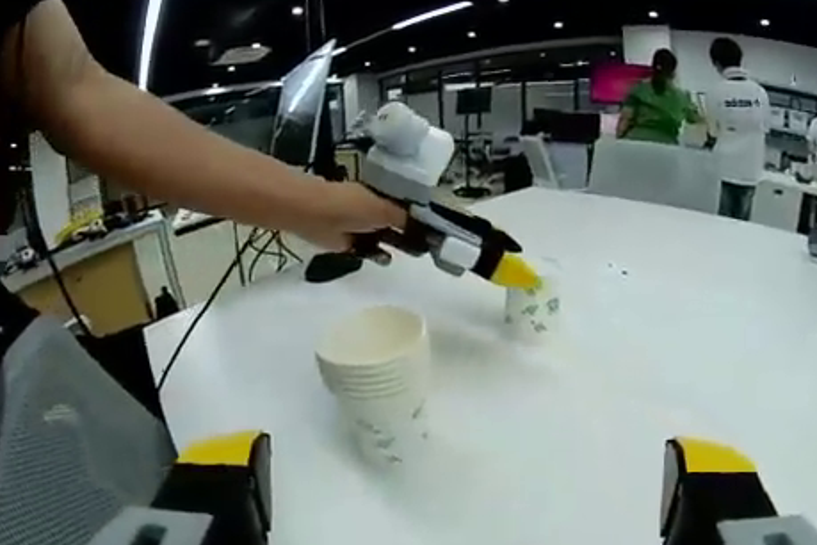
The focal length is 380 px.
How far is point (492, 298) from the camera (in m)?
0.51
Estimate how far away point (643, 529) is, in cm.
17.6
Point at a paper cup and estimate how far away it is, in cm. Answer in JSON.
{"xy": [531, 317], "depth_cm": 37.8}
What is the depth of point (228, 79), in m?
4.53
